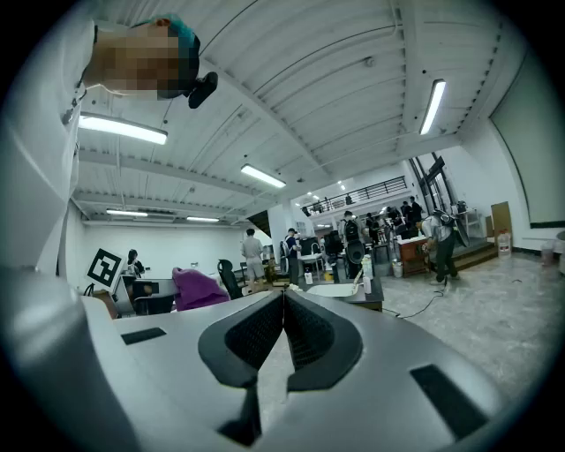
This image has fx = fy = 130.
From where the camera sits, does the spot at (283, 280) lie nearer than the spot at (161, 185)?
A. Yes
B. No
B
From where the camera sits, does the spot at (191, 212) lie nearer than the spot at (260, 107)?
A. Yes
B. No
B
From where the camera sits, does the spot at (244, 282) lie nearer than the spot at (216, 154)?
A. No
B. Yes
A
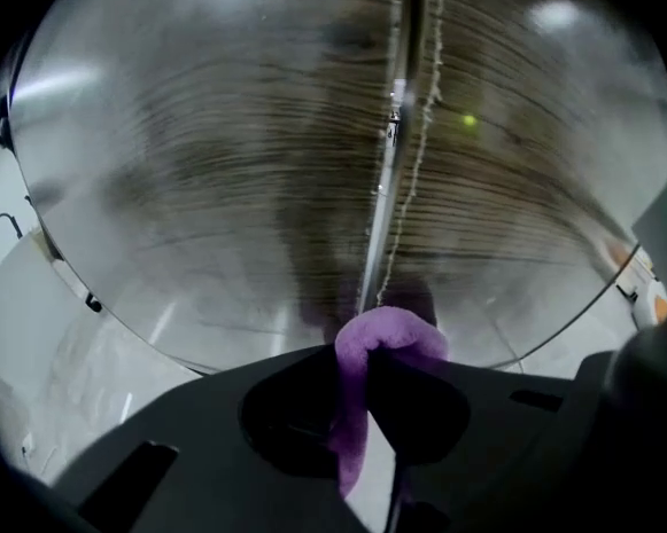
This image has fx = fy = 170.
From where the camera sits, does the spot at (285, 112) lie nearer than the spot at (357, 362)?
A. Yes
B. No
A
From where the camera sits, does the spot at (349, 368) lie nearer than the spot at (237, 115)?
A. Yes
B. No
B
